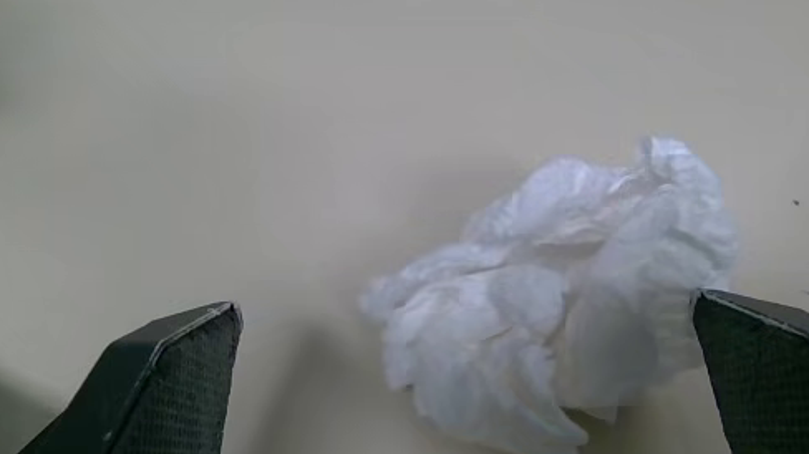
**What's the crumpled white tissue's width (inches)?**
1.5

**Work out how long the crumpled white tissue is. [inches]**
2.2

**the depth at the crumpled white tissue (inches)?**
3.9

